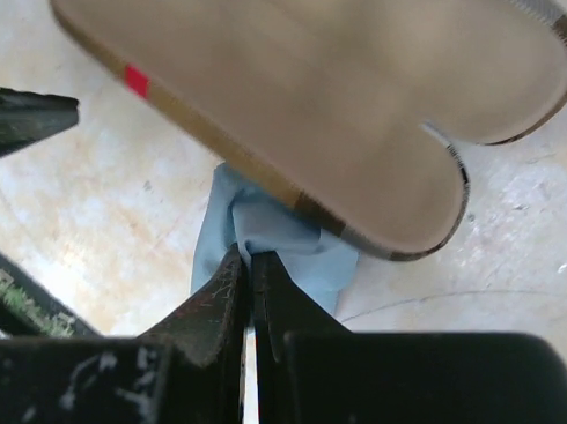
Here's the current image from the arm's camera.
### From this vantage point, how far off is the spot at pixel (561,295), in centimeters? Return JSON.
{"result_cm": 17.3}

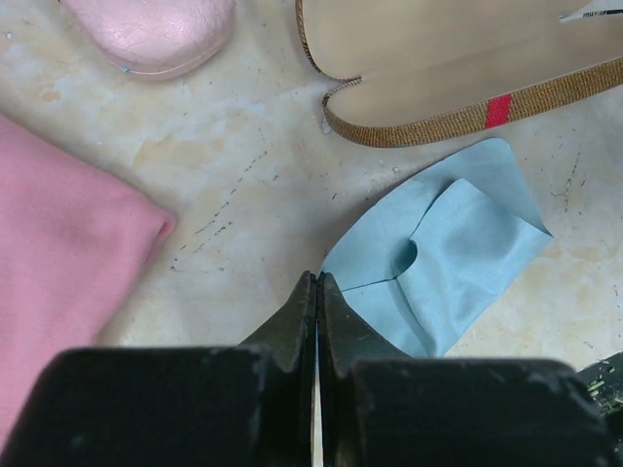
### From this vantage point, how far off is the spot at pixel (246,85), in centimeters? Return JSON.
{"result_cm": 17.4}

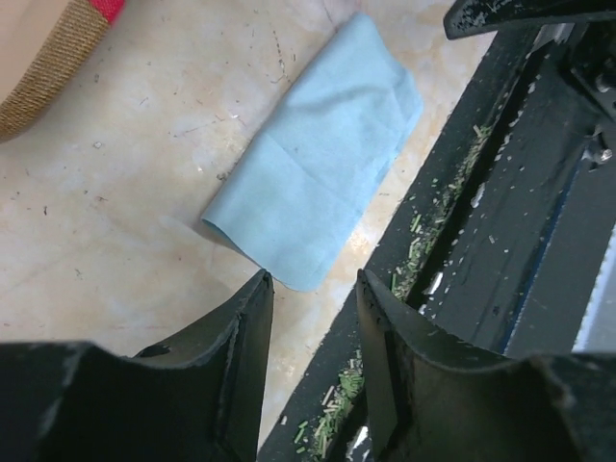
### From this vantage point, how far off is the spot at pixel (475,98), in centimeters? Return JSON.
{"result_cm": 26.0}

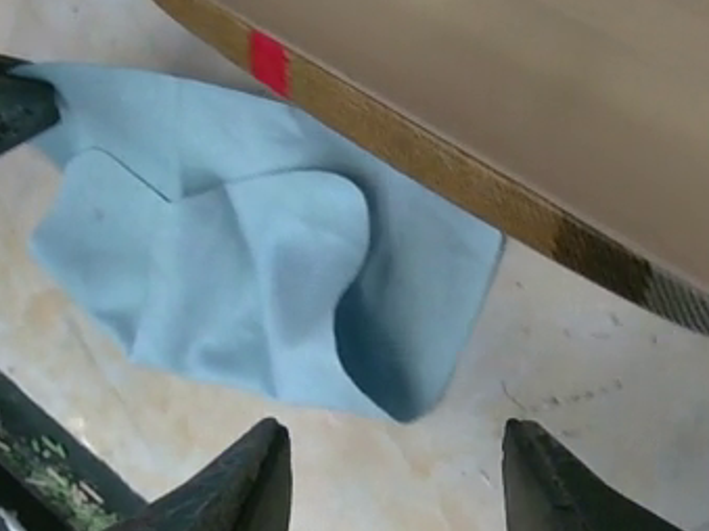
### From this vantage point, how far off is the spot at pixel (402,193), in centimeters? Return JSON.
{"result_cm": 19.9}

